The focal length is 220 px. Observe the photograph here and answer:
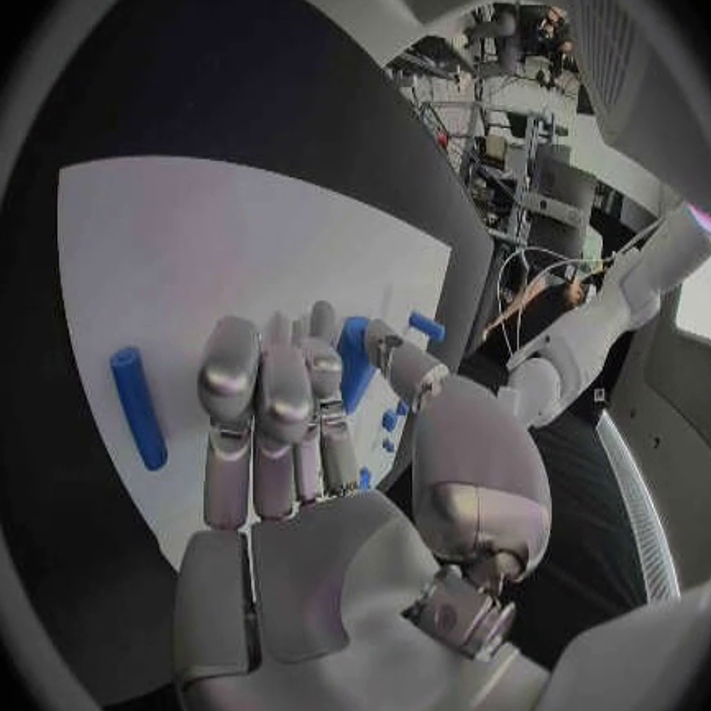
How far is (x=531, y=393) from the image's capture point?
0.900 ft

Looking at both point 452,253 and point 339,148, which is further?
point 452,253

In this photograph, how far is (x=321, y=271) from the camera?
5.66 inches

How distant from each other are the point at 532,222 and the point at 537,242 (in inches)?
3.74

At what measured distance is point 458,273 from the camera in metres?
0.372

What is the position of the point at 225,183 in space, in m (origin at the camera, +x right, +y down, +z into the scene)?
(-0.061, -0.065, 0.082)

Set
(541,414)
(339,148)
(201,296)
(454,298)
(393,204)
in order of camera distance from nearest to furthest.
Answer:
1. (201,296)
2. (339,148)
3. (393,204)
4. (541,414)
5. (454,298)

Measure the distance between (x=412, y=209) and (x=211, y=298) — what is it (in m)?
0.193

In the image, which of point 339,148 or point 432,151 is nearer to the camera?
point 339,148

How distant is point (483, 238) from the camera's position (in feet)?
1.441

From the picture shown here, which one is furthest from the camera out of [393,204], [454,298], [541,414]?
[454,298]

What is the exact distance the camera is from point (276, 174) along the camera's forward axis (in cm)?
9.8

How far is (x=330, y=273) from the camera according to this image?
0.151m

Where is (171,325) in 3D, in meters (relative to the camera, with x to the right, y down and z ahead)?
(-0.088, -0.012, 0.084)

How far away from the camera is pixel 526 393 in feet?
0.920

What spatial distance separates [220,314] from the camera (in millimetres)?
103

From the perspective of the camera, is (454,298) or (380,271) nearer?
(380,271)

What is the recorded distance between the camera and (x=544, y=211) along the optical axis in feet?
2.609

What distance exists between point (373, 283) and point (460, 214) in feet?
0.727

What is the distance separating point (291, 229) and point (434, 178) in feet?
0.608

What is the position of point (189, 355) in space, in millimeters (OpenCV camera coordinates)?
(-86, -1, 96)

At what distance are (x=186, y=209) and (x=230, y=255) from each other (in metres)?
0.029

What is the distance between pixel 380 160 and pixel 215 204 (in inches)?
4.92
